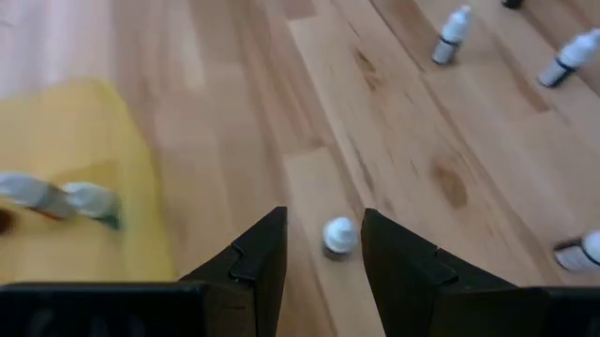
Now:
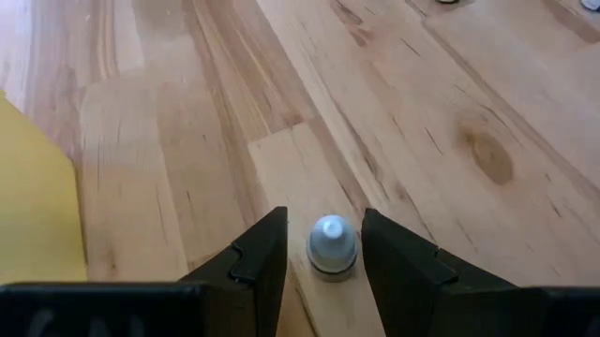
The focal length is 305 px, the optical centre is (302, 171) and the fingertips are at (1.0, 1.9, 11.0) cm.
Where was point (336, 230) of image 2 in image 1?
[346, 226]
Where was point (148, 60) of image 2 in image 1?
[208, 81]
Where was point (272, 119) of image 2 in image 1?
[301, 140]
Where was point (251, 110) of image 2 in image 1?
[287, 132]
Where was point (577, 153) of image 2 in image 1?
[512, 193]
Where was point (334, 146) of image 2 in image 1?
[345, 167]
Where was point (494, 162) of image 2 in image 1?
[454, 191]
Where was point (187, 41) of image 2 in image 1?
[239, 69]
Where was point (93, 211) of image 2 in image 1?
[167, 193]
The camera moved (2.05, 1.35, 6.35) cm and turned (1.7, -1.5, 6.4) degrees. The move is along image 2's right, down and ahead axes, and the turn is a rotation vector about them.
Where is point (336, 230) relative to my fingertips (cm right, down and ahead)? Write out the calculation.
Match in image 1: (346, 226)
Lens distortion: small
With the camera's turn undone = (346, 226) rotated by (-1.7, 1.5, -6.4) degrees = (361, 230)
Parallax in x = 361 - 336 = 25 px
Pixels from centre = 361 - 302 = 59 px
Depth = (focal length * move right - pixels from centre * move ahead) / parallax = (305 * 2.05 - 59 * 6.35) / 25 = (625.25 - 374.65) / 25 = 250.6 / 25 = 10.0 cm
Right of the camera = (x - centre x) * depth / focal length = (336 - 302) * 10.0 / 305 = 1.1 cm
Down from the camera = (y - centre y) * depth / focal length = (230 - 171) * 10.0 / 305 = 1.9 cm
From the fingertips = (right, down, depth) - fingertips = (1.1, 1.9, 10.0) - (1.0, 1.9, 11.0) = (0.1, 0.0, -1.0) cm
Between the fingers? yes
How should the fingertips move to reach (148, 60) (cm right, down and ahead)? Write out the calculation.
Match in image 1: (208, 81)
Lens distortion: small
With the camera's turn undone = (208, 81) rotated by (-1.7, 1.5, -6.4) degrees = (209, 102)
Parallax in x = 209 - 148 = 61 px
Pixels from centre = 209 - 302 = -93 px
Depth = (focal length * move right - pixels from centre * move ahead) / parallax = (305 * 2.05 - (-93) * 6.35) / 61 = (625.25 - (-590.55)) / 61 = 1215.8 / 61 = 19.9 cm
Right of the camera ≈ -10.1 cm
Down from the camera ≈ -7.4 cm
From the fingertips = (right, down, depth) - fingertips = (-10.1, -7.4, 19.9) - (1.0, 1.9, 11.0) = (-11.1, -9.3, 8.9) cm
Between the fingers? no
